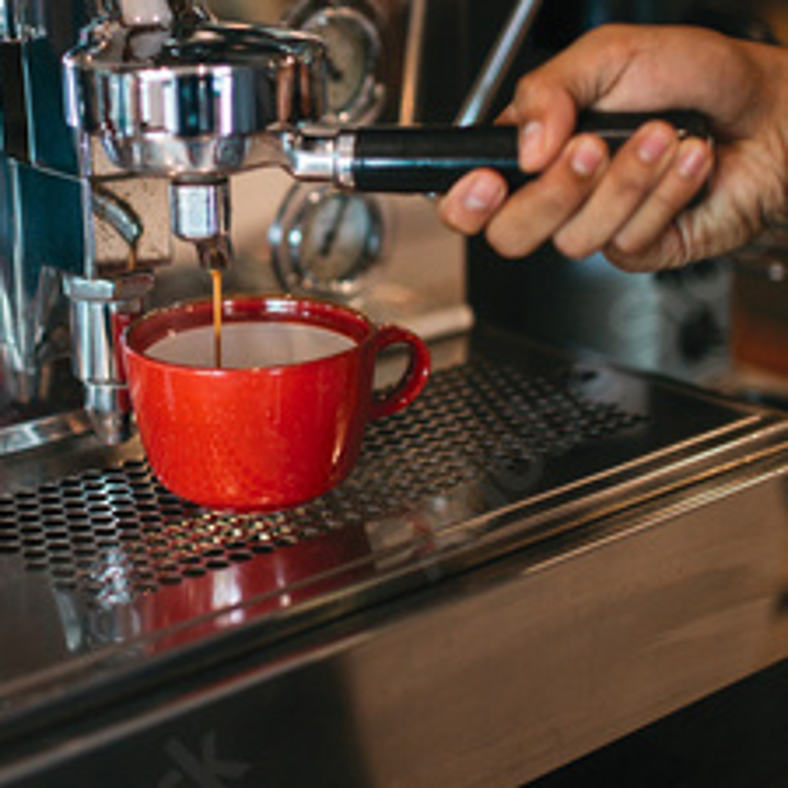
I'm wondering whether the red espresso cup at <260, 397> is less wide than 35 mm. no
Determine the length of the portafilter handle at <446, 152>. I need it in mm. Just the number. 144
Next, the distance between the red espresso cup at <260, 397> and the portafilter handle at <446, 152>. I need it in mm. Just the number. 113
